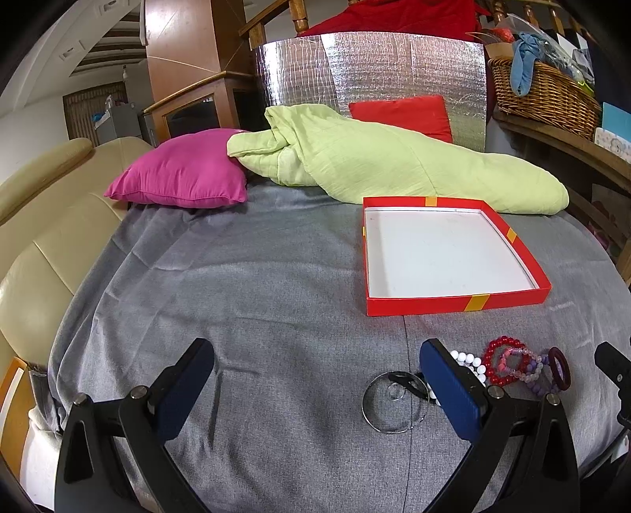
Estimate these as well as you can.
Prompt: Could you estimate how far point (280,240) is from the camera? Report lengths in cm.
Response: 43.5 cm

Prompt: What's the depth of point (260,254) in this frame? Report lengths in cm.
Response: 40.6 cm

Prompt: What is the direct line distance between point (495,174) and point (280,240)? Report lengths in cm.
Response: 49.4 cm

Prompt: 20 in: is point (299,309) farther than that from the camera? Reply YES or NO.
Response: NO

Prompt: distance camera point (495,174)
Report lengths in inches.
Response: 15.7 in

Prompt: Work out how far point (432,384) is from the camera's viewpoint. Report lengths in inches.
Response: 3.5 in

